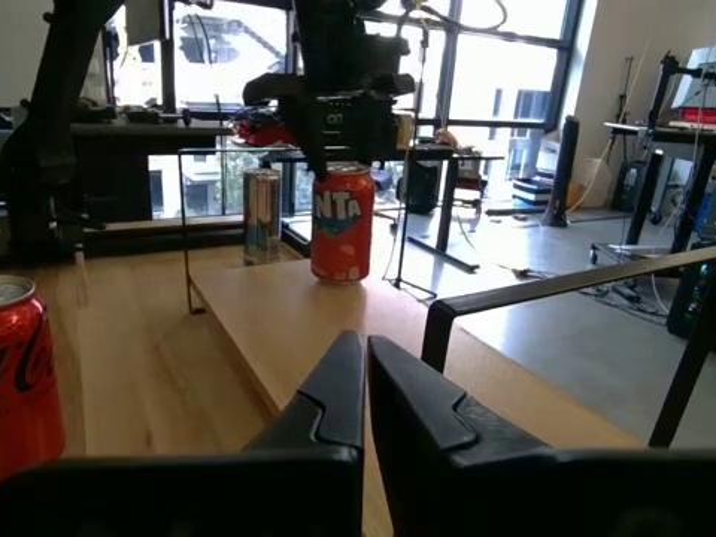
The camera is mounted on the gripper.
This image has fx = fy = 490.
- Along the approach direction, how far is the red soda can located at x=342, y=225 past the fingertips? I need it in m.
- Something like 0.384 m.
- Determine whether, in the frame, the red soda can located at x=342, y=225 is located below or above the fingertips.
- In the frame, the red soda can located at x=342, y=225 is above the fingertips.
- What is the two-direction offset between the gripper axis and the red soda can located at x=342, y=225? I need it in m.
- Move the gripper 0.002 m right and 0.075 m down.
